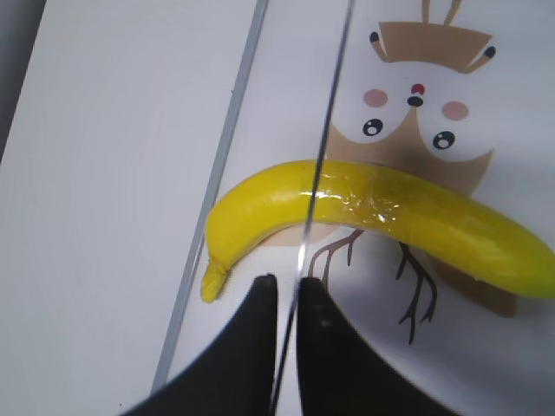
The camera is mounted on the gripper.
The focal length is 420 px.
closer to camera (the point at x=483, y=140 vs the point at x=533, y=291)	the point at x=533, y=291
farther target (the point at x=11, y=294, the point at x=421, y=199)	the point at x=11, y=294
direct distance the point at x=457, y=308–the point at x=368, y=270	4.9 cm
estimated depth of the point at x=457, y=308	22.6 cm
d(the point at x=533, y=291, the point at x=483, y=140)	8.1 cm
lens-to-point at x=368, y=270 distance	23.8 cm
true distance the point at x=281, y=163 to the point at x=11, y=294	21.4 cm
